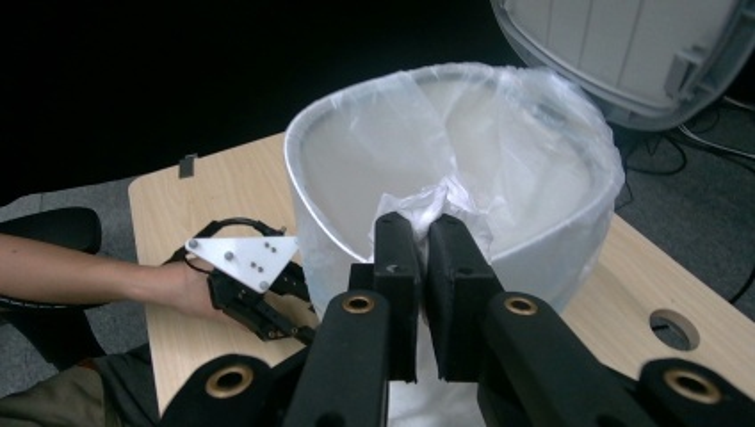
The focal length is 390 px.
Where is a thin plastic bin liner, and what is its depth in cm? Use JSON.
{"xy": [476, 141], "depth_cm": 35.4}
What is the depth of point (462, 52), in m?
1.617
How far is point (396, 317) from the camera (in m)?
0.080
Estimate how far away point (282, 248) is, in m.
0.331
